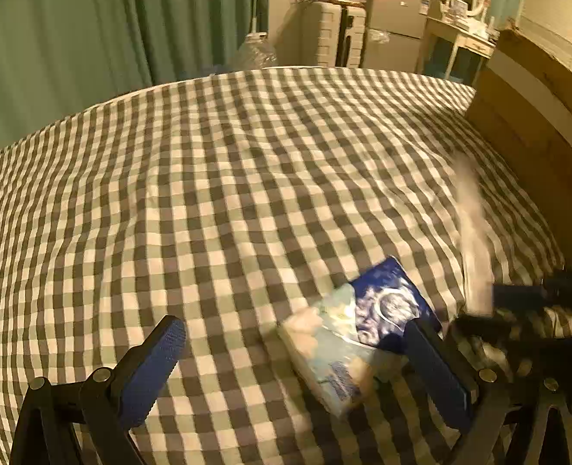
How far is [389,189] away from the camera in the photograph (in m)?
0.197

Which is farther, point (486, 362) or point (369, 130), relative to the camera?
point (369, 130)

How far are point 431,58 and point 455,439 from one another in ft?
7.369

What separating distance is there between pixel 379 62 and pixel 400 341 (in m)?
1.720

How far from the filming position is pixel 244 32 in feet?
4.687

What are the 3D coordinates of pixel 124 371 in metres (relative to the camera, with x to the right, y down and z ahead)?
(-0.051, 0.043, 0.064)

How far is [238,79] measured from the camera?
27.5 cm

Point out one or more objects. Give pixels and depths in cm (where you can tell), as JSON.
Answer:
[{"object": "checked bedspread", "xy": [226, 189], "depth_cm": 19.1}, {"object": "small grey fridge", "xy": [395, 29], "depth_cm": 114.1}, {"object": "cardboard box", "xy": [538, 137]}, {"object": "blue tissue pack", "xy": [360, 332], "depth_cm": 11.5}, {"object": "white dressing table", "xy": [464, 40]}]

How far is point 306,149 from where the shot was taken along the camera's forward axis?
0.220 meters

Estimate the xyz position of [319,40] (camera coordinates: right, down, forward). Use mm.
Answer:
(176, -1073, 1191)

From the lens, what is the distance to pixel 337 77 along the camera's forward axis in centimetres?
30.0

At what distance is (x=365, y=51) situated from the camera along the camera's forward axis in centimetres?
126.1

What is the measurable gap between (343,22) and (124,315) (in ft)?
5.255

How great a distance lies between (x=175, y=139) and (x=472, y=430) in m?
0.274

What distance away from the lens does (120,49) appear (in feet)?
3.700

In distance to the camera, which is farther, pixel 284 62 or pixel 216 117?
pixel 284 62

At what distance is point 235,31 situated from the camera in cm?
142.2

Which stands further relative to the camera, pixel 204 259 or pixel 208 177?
pixel 208 177
